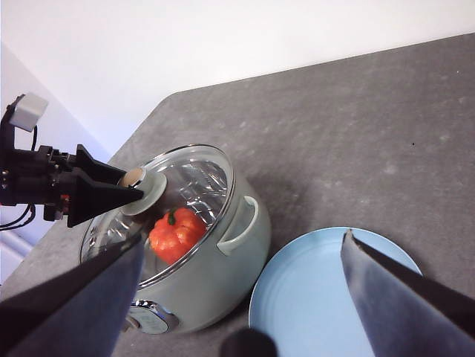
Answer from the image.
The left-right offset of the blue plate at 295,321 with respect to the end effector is 1.1 centimetres right.
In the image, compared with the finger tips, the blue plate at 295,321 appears lower.
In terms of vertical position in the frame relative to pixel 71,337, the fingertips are further up.
